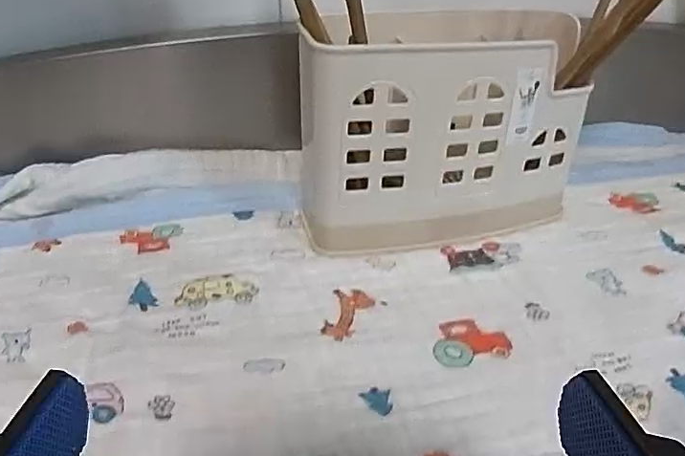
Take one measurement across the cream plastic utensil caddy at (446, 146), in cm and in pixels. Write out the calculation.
Real size: about 15.5 cm
Edges: (441, 11), (450, 242)
Apparent size = sqrt((450 - 441)^2 + (242 - 11)^2) = 231 px
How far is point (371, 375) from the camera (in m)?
0.30
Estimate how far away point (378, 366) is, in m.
0.30
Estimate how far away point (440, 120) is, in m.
0.34
